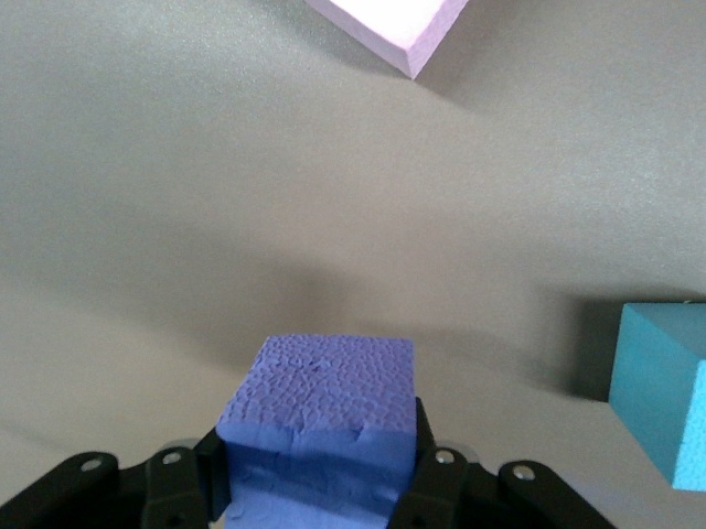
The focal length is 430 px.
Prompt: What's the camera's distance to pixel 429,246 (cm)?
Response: 21.9 cm

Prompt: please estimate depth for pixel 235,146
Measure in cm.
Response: 21.7 cm

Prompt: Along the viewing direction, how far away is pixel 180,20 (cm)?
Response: 20.3 cm

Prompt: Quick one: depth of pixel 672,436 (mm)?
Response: 172 mm

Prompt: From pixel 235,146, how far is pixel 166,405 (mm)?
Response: 168 mm

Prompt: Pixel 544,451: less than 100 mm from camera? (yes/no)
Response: no

